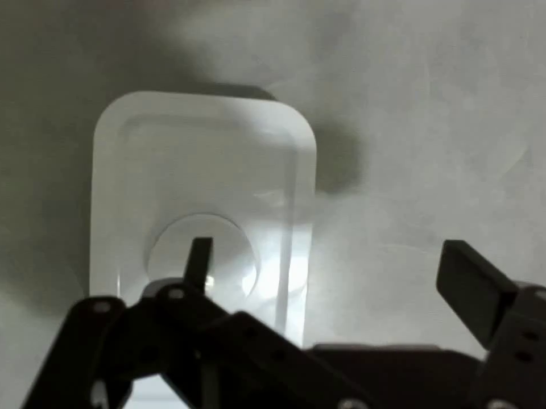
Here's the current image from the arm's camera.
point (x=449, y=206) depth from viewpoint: 10.0 inches
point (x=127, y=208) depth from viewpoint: 8.8 inches
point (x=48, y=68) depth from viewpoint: 8.2 inches
